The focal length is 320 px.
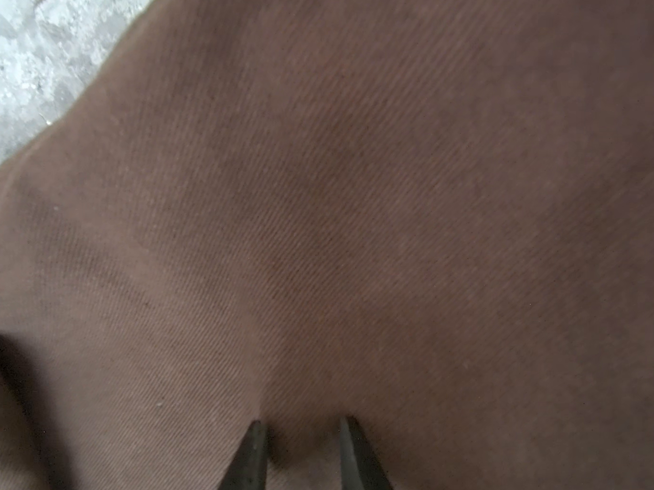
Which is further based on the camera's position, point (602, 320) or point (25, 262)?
point (25, 262)

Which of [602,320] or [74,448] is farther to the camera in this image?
[74,448]

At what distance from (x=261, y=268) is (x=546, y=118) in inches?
3.02

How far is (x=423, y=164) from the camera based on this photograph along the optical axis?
0.082m

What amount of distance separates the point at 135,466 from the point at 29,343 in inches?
2.34

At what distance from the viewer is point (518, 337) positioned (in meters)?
0.082

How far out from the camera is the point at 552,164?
0.257 ft

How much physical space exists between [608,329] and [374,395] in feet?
0.186

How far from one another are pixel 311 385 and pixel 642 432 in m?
0.080

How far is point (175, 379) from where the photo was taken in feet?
0.340

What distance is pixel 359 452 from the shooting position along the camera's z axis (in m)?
0.077

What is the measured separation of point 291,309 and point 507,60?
0.076 meters

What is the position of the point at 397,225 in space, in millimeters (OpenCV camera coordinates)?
(17, -4, 84)

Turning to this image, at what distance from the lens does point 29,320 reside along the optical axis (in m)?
0.109

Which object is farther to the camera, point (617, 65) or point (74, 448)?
point (74, 448)

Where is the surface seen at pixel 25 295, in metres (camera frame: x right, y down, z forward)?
(-0.109, 0.017, 0.107)

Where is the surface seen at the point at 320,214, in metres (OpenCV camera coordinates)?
(-0.002, -0.007, 0.086)

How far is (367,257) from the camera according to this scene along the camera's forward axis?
85 mm

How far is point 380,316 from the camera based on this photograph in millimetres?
86

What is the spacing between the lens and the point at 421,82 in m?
0.079

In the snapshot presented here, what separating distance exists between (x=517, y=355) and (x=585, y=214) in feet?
0.112
